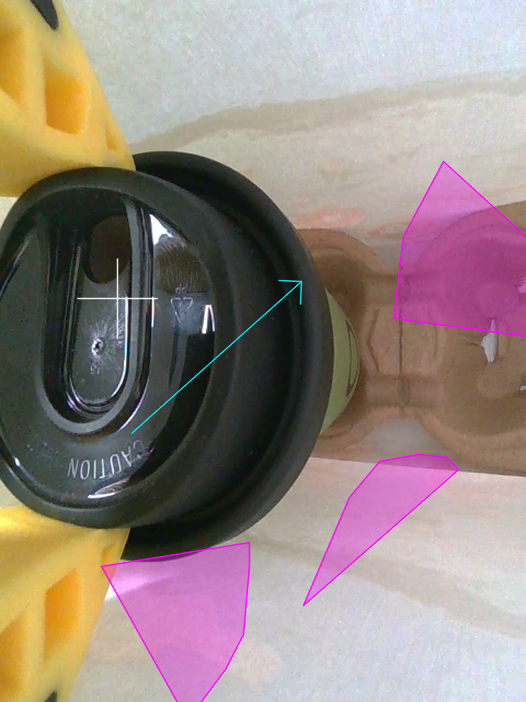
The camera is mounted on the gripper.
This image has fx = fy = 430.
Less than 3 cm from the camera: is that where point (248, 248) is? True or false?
false
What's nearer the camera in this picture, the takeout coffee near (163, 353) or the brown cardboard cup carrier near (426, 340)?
the takeout coffee
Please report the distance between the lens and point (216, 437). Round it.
7 cm
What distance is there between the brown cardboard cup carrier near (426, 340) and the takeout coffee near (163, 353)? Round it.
14 cm
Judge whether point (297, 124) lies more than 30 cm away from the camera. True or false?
false
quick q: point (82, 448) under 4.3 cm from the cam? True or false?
false
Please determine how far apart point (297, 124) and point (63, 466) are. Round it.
15 cm
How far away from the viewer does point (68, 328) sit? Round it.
8 cm
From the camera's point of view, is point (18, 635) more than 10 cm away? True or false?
false
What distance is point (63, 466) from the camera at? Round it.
8 cm
